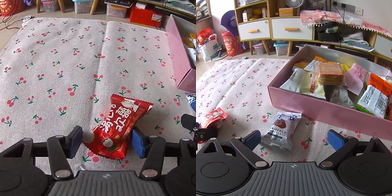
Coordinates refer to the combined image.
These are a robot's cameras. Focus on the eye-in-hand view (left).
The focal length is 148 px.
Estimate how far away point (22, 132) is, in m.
0.147
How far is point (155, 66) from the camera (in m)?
0.229
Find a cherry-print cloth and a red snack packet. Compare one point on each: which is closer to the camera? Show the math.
Cherry-print cloth: pixel (59, 64), depth ≈ 21.1 cm
Red snack packet: pixel (116, 129), depth ≈ 13.8 cm
Comparison: 13.8 < 21.1
Closer: red snack packet
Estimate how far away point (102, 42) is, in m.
0.251
